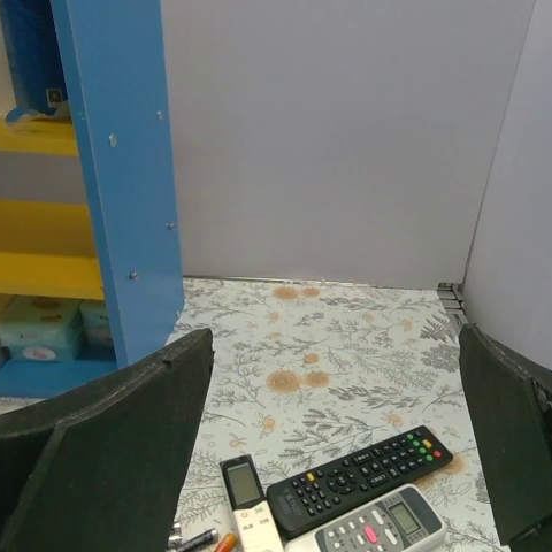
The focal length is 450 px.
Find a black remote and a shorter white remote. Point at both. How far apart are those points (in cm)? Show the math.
Black remote: pixel (305, 500), depth ~ 37.4 cm
Shorter white remote: pixel (255, 526), depth ~ 35.2 cm
Offset across the image ~ 3.8 cm
Depth offset = 37.4 - 35.2 = 2.2 cm
Straight-line distance = sqrt(offset across the image**2 + depth offset**2) = sqrt(3.8**2 + 2.2**2) = 4.4 cm
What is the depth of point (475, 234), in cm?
74.3
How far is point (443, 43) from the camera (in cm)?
60.6
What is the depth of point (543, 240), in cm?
53.6
